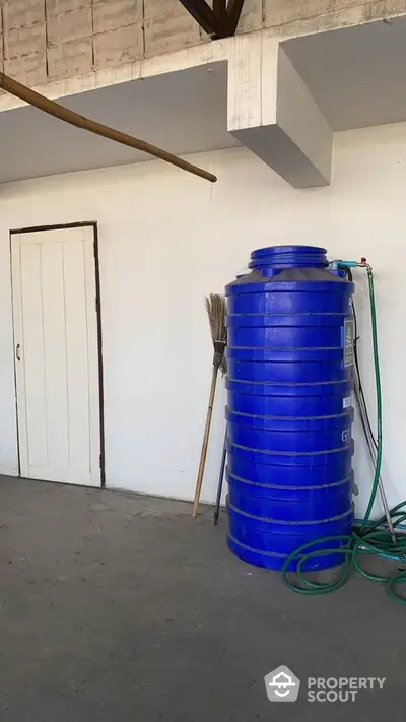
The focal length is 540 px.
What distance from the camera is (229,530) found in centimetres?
311

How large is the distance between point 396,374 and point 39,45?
2.66 meters

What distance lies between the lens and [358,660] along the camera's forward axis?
2.13 metres

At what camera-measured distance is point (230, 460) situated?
306cm

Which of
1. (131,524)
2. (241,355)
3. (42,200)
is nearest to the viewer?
(241,355)

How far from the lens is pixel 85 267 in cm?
411

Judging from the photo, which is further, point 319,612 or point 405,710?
point 319,612

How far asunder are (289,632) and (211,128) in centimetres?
268

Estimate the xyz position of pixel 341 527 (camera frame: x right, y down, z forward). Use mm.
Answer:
(757, 910, 2934)

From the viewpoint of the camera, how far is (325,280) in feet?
9.01

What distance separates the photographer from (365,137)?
321 centimetres

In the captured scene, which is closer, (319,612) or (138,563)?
(319,612)

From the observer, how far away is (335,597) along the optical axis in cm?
258

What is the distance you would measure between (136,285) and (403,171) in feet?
6.36

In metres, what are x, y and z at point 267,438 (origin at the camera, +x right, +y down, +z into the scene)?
(0.34, 0.41, 2.82)

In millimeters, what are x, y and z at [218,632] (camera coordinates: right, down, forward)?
(68, 1175, 2328)

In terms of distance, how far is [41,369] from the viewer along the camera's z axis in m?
4.38

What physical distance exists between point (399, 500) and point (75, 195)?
3.17 meters

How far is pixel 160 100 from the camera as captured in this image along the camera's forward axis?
2697 millimetres

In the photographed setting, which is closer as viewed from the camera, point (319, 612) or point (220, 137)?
point (319, 612)

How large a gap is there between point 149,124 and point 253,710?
2.88 meters

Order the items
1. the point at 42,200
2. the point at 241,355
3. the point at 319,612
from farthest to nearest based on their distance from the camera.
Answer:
the point at 42,200, the point at 241,355, the point at 319,612

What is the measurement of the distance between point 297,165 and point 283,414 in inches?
52.3
